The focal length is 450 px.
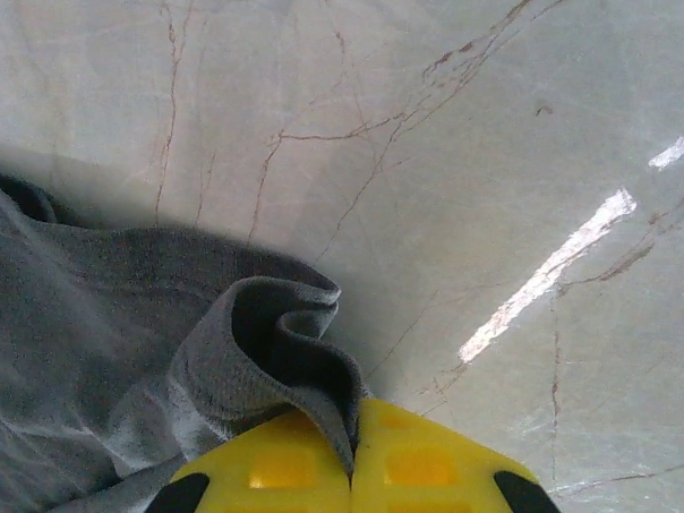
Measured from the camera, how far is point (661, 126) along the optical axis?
0.246ft

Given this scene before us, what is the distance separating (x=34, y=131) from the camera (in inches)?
4.51

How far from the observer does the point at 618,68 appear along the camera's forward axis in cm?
7.2

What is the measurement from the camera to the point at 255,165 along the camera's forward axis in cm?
10.2

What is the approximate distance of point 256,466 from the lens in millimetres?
68

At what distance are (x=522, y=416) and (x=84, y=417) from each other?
0.488 ft

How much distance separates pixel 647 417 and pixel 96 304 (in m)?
0.16

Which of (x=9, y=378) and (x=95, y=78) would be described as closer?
(x=95, y=78)

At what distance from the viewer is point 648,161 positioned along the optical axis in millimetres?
79

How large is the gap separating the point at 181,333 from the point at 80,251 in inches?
1.41

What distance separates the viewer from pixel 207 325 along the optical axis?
109mm

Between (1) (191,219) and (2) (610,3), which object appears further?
(1) (191,219)

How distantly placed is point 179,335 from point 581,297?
10.8 cm

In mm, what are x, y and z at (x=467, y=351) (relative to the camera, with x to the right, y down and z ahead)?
(33, 25, 116)

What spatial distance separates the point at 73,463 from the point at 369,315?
163 mm

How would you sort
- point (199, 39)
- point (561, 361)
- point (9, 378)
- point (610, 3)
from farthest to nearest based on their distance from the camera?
point (9, 378) → point (561, 361) → point (199, 39) → point (610, 3)

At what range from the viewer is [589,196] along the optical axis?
0.279 ft

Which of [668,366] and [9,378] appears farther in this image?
[9,378]

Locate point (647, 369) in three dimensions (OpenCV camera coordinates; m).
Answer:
(0.072, 0.027, 0.104)

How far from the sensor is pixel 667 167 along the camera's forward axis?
0.08m

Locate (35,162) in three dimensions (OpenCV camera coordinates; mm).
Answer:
(-84, -26, 121)

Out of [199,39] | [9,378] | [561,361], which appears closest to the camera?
[199,39]
